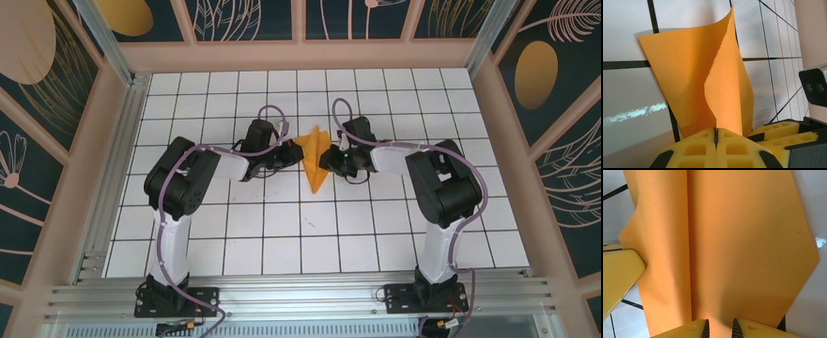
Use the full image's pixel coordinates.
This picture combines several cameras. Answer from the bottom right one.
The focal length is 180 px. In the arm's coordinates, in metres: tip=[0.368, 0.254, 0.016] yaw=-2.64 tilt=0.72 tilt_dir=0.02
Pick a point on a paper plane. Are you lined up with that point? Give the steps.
Paper plane: at (750, 242)
Going straight down, the gripper lands at: (727, 324)
Offset right in the image ≈ 0.014 m
Offset up in the image ≈ 0.045 m
Image right, in the arm's axes = (cos(yaw), sin(yaw)) = (cos(-2.64), sin(-2.64)) = (-0.877, -0.481)
Image up, in the arm's axes = (-sin(yaw), cos(yaw)) = (0.481, -0.877)
Move = offset right × image right + offset up × image up = 0.014 × (-0.877, -0.481) + 0.045 × (0.481, -0.877) = (0.009, -0.046) m
Target = tip + move = (0.368, 0.254) + (0.009, -0.046) = (0.377, 0.208) m
Distance to move = √(0.009² + (-0.046)²) = 0.047 m
Lined up (within 0.02 m)? 0.047 ≥ 0.02, so no
